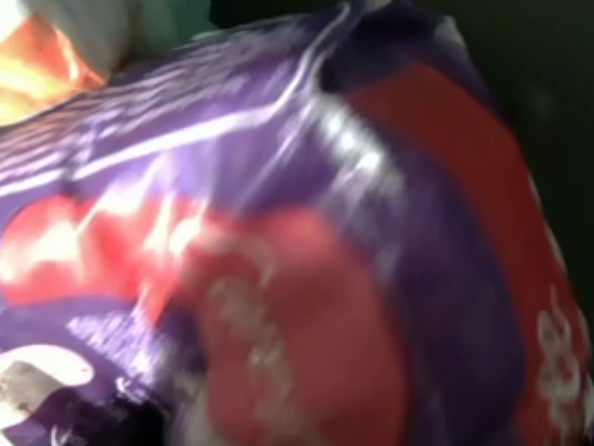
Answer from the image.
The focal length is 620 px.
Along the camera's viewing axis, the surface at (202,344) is 7.4 cm out.
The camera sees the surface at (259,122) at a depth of 7.0 cm.
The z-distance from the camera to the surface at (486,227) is 6.9 cm.
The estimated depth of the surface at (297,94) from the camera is 6.8 cm.
